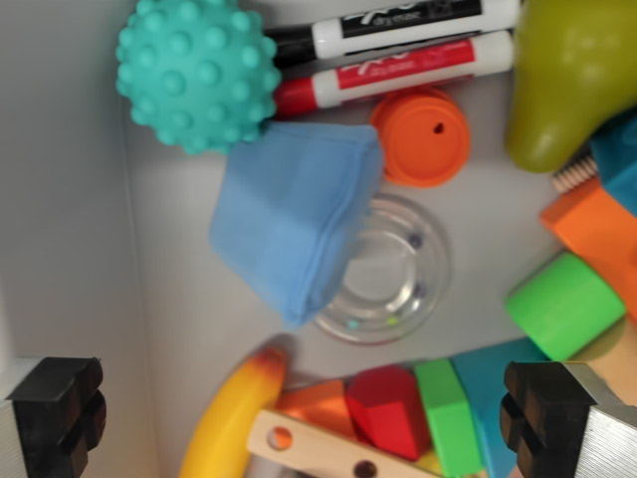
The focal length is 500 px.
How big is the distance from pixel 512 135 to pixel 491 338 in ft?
0.398

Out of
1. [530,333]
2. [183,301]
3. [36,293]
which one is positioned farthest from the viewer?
[183,301]

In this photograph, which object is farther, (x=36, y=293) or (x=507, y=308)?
(x=507, y=308)

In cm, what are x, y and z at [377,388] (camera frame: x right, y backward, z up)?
(2.9, -28.4, -8.3)

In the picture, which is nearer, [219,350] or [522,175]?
[522,175]

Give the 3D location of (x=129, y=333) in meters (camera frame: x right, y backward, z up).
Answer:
(-0.100, -0.260, -0.047)

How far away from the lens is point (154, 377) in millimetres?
290

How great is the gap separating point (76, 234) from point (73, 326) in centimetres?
3.8

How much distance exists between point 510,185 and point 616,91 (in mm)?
74

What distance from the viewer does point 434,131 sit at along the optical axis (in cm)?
23.4

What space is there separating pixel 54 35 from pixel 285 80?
10.0cm

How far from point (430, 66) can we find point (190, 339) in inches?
7.69

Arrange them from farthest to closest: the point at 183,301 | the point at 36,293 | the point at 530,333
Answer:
the point at 183,301
the point at 530,333
the point at 36,293

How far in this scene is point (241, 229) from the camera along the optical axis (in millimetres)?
226

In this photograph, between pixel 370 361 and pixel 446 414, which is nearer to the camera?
pixel 446 414

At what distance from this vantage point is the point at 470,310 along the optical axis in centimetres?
29.1

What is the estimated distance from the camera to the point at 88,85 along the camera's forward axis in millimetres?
211

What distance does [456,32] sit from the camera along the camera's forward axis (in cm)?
23.1

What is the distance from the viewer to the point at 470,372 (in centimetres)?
28.3

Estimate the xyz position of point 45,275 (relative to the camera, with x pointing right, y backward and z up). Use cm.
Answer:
(-10.6, -19.1, -1.3)

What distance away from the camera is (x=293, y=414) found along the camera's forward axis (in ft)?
0.941

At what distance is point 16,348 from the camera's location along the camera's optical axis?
0.583ft

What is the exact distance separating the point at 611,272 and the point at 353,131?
163mm
